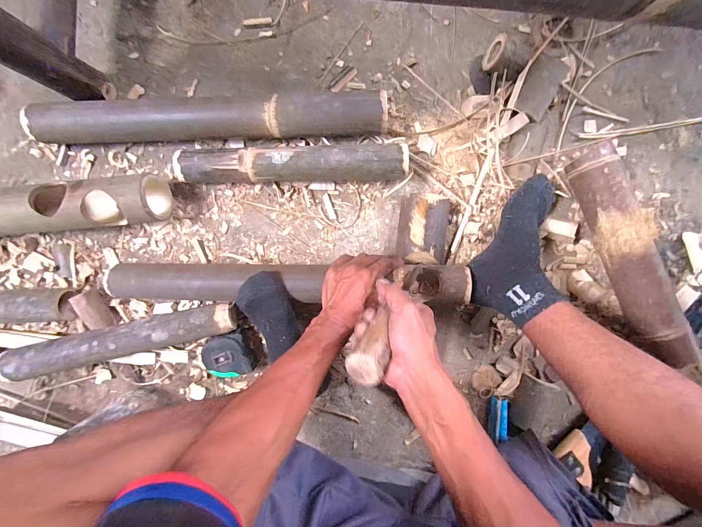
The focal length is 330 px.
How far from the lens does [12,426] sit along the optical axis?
63.8 centimetres

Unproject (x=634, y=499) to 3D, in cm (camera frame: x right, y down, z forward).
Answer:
(49.9, 41.5, 57.7)

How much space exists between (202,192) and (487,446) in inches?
21.92

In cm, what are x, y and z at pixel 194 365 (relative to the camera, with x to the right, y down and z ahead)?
(-28.9, 18.9, 60.7)

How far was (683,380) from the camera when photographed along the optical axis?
0.36 metres

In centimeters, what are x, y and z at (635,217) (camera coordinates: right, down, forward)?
(42.2, -6.9, 48.7)

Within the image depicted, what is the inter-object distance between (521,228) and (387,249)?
210 mm

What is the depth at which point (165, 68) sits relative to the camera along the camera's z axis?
1.887 ft

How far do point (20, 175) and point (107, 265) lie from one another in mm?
216

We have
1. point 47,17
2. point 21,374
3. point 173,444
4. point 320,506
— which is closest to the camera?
point 173,444

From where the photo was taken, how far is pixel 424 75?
0.56m

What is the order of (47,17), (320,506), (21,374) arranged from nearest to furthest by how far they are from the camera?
(320,506) < (47,17) < (21,374)

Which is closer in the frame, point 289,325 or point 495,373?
point 289,325

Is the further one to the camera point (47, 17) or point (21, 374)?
point (21, 374)

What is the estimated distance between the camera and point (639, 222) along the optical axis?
1.593 ft

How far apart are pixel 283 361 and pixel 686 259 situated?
676 millimetres

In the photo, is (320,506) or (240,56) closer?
(320,506)

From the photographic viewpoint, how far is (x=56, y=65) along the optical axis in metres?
0.48

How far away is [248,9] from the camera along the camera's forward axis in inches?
21.89

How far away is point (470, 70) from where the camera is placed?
1.820 feet

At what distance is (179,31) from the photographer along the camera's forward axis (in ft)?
1.89

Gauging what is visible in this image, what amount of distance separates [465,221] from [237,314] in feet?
1.40

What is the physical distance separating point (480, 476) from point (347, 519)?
6.62 inches
